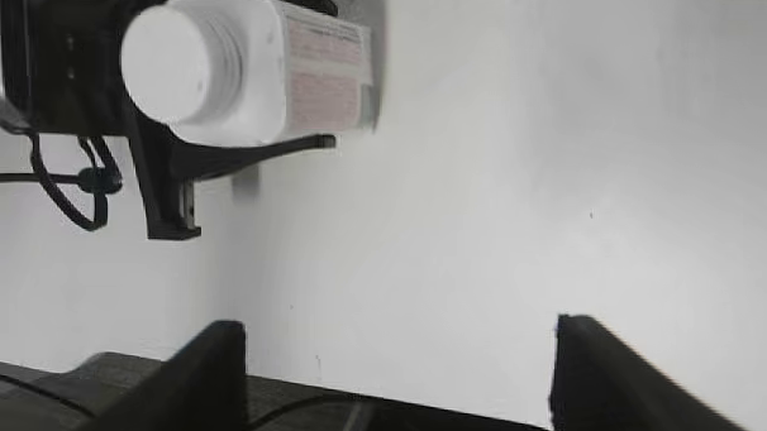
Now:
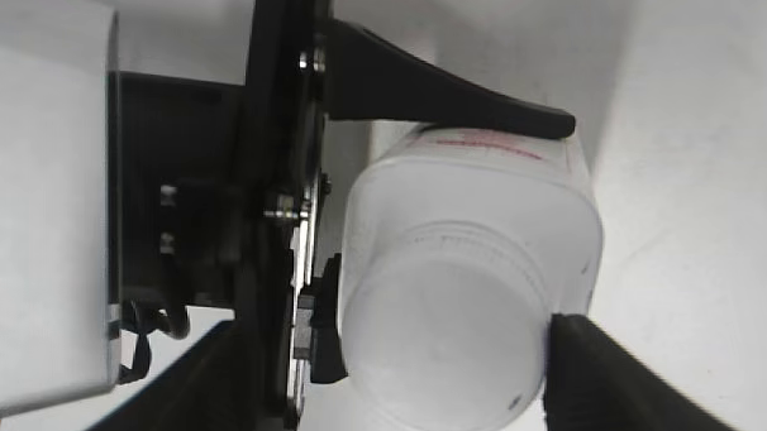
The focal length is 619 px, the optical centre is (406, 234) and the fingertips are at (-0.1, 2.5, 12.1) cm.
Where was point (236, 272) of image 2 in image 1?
[117, 93]
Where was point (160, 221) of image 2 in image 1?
[67, 61]
